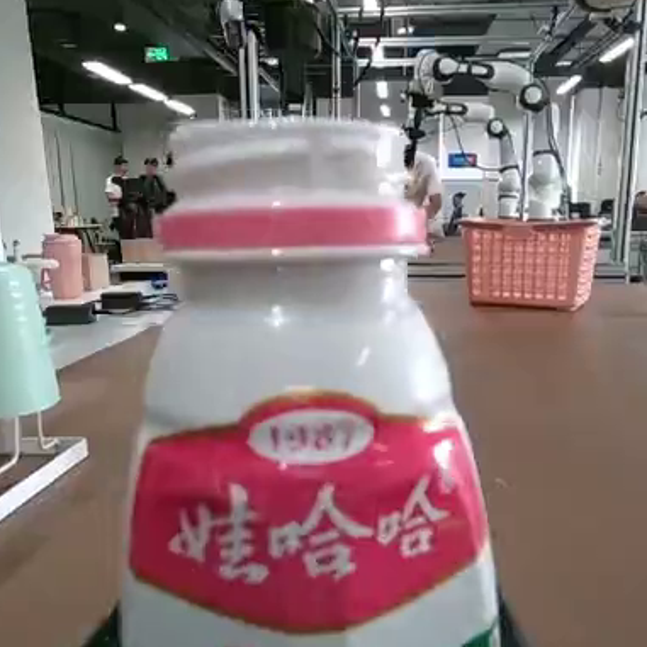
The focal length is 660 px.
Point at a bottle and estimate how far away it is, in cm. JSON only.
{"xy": [313, 535], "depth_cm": 7.7}
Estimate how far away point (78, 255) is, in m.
1.632
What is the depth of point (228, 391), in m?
0.082
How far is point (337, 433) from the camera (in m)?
0.079
